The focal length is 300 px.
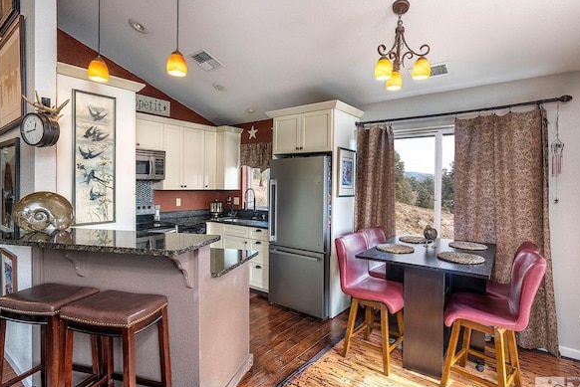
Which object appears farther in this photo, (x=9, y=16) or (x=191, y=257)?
(x=9, y=16)

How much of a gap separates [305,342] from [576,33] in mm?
3317

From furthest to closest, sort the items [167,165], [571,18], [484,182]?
[167,165]
[484,182]
[571,18]

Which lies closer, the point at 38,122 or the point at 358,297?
the point at 38,122

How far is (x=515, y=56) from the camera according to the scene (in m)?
2.46

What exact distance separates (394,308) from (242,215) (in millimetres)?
3078

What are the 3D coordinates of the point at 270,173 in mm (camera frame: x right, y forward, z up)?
(-230, 3645, 243)

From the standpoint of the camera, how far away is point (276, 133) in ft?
12.2

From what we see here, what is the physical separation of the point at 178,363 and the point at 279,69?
114 inches

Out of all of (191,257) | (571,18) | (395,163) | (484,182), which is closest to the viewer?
(191,257)

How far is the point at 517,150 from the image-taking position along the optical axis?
8.76 ft

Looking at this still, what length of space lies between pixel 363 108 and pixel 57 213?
10.5ft

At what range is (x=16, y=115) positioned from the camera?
2.25m

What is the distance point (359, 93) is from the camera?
347 cm

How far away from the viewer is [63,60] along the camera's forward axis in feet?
11.9

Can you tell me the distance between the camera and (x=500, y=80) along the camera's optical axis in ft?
9.12

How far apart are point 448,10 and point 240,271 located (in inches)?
97.1

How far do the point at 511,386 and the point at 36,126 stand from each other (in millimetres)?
3749

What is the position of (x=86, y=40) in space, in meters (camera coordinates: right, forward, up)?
(-2.48, 3.72, 1.87)

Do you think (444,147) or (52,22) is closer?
(52,22)

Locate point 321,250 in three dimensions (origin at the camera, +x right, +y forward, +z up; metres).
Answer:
(0.34, 3.25, -0.61)

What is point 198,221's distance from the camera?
15.9 feet

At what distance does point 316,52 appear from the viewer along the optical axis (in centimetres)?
294
